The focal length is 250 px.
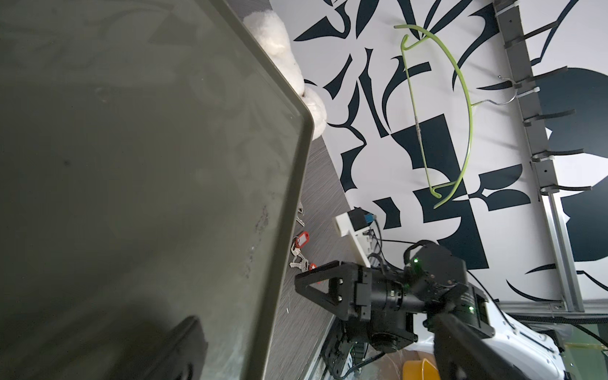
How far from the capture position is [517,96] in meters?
0.489

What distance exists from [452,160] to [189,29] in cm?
65.5

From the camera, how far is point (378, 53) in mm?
616

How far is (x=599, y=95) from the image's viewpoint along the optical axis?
0.440m

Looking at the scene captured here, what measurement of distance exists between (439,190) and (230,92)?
2.162 ft

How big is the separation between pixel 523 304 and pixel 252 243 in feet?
2.814

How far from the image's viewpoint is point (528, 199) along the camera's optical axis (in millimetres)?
567

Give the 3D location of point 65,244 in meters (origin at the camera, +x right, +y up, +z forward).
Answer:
(-0.075, -0.016, 0.080)

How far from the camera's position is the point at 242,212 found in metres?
0.138

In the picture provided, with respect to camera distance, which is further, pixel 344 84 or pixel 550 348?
pixel 344 84

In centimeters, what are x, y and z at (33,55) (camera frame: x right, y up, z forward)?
(-8.9, 4.1, 8.5)

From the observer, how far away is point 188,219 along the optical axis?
113 mm

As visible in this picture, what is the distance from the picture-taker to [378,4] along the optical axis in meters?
0.579

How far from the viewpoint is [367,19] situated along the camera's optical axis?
0.604 metres

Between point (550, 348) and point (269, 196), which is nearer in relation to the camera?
point (269, 196)

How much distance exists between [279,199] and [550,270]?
799 mm

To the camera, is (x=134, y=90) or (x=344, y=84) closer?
(x=134, y=90)
